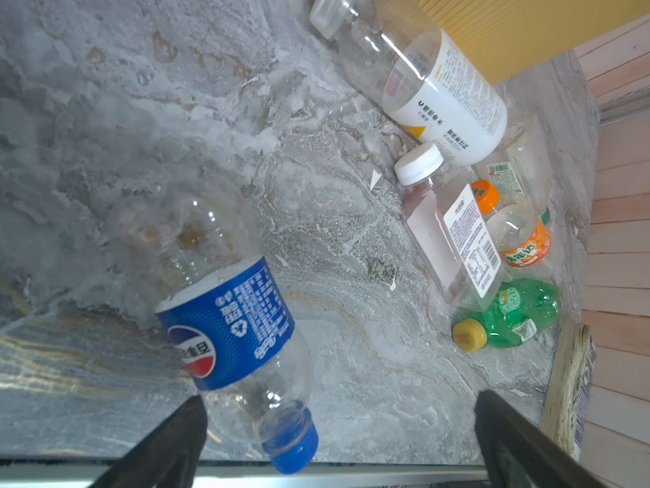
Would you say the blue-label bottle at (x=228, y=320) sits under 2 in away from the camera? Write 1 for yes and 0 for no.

0

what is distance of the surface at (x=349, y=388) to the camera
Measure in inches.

8.8 in

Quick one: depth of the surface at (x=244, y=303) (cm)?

12.7 cm

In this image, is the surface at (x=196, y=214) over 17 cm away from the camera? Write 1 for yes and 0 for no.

0

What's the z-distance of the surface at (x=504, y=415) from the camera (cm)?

7.6 cm

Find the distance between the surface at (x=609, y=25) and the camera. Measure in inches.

8.6 in

